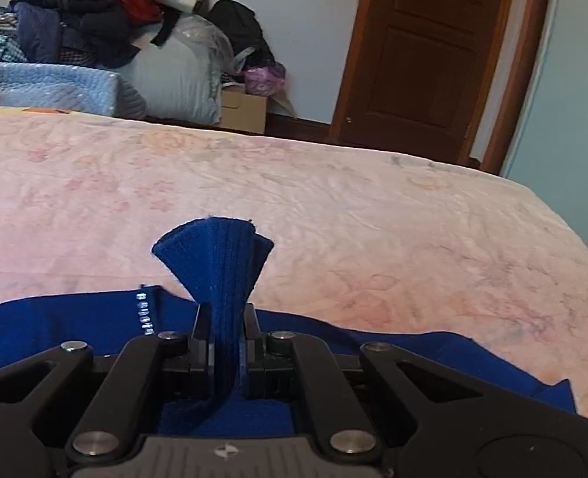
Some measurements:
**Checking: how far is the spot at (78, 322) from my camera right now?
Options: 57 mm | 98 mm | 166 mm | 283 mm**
283 mm

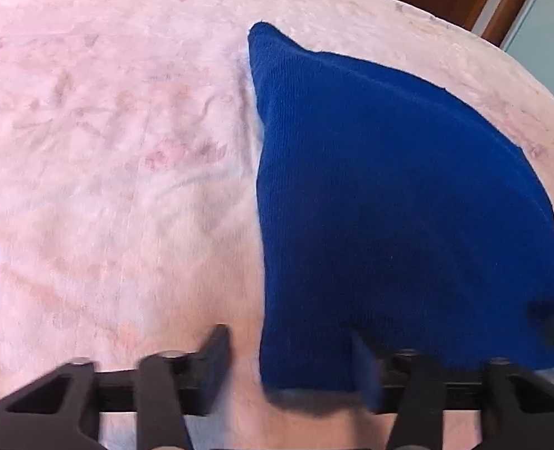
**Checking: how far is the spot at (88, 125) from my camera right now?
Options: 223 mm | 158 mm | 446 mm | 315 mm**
223 mm

